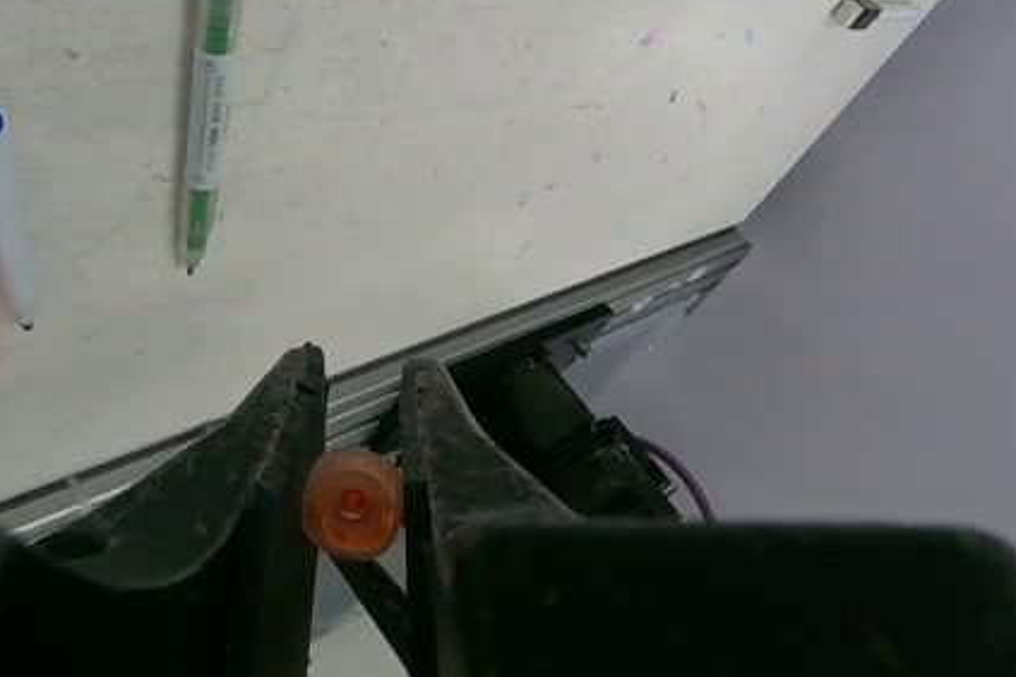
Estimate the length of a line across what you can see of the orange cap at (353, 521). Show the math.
Physical size: about 1.5 cm
Edges: (353, 450), (353, 560)
Size in the image = 560 - 450 = 110 px
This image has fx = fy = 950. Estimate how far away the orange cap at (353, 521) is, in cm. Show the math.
Depth = focal length * physical size / size in the image = 950 * 1.5 / 110 = 13.0 cm
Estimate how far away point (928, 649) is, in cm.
3.2
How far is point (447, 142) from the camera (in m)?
0.341
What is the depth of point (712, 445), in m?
0.849
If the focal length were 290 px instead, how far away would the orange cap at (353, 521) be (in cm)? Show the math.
Depth = focal length * physical size / size in the image = 290 * 1.5 / 110 = 4.0 cm
